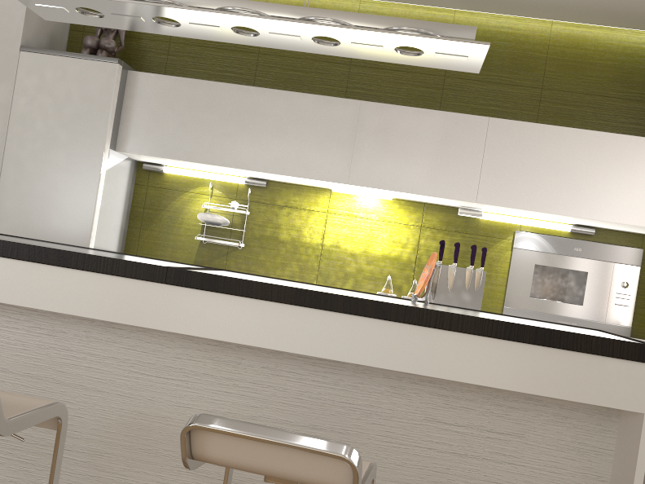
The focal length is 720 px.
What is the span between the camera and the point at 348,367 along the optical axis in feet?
7.69

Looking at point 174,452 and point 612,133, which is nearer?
point 174,452

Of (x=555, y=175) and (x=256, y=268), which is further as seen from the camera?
(x=256, y=268)

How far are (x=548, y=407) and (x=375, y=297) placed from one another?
0.68 meters

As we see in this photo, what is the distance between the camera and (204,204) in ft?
13.1

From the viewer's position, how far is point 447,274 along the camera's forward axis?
3764mm

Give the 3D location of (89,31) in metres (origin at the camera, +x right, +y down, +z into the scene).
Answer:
(-1.35, -1.22, 4.19)

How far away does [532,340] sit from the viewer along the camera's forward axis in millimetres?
2083

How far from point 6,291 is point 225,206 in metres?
1.89

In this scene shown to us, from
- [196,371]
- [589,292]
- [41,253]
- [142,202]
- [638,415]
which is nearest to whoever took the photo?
[638,415]

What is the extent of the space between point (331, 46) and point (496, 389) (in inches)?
51.5

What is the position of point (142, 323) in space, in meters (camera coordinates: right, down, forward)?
(-0.55, 0.25, 2.21)

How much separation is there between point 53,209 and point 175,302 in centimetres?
177

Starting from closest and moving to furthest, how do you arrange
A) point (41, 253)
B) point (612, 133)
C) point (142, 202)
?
1. point (41, 253)
2. point (612, 133)
3. point (142, 202)

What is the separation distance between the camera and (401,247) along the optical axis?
3.95m

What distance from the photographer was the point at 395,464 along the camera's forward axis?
91.1 inches

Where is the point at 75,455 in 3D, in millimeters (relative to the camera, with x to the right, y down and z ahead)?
(-838, 725, 2427)

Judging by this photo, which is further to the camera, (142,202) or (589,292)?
(142,202)

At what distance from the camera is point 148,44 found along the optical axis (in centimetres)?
415

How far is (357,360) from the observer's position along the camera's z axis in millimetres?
2139

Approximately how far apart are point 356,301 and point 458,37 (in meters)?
0.97

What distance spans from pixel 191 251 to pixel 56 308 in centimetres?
184

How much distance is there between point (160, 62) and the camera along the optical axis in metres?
4.14
